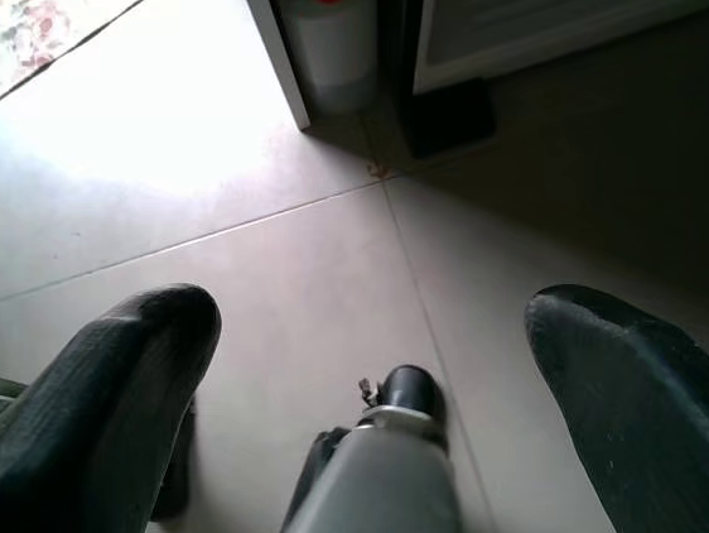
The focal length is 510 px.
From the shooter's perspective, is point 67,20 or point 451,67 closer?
point 451,67

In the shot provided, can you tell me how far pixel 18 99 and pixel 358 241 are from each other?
0.56 m

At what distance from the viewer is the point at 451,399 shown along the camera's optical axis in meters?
0.62

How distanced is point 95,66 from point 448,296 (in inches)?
24.08

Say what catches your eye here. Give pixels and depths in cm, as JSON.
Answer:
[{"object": "fridge door", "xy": [555, 14], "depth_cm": 57.4}, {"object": "white jug", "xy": [331, 27], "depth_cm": 47.6}]

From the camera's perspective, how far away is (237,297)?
664mm

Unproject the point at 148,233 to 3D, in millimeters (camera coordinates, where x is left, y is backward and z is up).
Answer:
(284, -691, 46)

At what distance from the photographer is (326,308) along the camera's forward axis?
650 mm

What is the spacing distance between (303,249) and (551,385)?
1.893 feet

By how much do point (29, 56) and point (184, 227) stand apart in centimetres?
38.1

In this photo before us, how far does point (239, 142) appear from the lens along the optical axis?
0.69 meters

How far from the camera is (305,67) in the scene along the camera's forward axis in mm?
543

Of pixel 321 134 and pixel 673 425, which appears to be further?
pixel 321 134

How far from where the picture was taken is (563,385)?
9.2 centimetres

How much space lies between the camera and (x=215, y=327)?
10.4cm

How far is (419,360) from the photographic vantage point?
0.63m

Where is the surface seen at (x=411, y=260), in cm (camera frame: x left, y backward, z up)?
(-7.3, -64.8, 0.7)

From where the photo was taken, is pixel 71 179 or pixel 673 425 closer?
pixel 673 425
